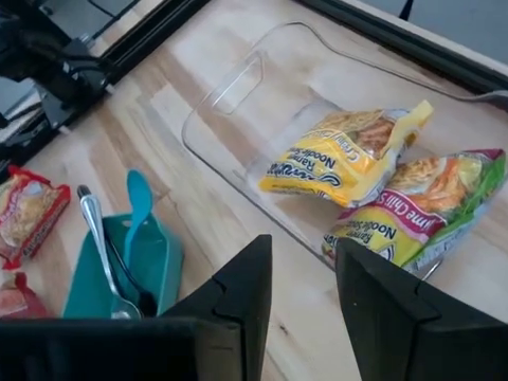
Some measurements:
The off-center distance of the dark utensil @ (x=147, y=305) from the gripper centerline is 5.7in to the left.
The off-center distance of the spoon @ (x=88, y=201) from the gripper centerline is 8.5in to the left.
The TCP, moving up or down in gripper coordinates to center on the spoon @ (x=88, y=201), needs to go 3.5in down.
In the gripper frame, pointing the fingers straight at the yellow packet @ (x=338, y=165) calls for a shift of 1.7in to the right and 0.9in down.
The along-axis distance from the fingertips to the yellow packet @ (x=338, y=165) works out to 6.9in.
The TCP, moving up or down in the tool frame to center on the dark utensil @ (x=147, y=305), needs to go 7.4in down.
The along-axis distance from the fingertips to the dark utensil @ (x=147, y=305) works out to 8.0in.
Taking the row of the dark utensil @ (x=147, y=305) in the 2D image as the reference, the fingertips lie above it.
